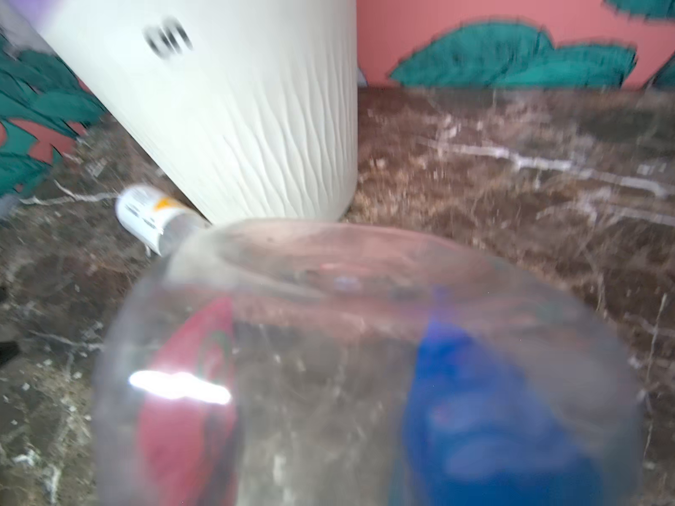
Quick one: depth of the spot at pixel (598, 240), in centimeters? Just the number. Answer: 31.1
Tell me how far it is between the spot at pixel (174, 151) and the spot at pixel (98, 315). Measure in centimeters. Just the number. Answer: 26.4
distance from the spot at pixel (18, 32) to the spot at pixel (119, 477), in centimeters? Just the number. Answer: 76.9
